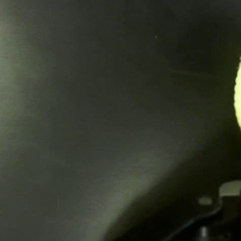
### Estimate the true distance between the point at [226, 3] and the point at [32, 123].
11.3 cm

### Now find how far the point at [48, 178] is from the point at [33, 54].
6.6 cm

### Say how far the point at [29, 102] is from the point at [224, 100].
9.8 cm

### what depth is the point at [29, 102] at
19.9 cm

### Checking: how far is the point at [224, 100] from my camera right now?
18.1 cm

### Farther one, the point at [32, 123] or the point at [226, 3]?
The point at [32, 123]

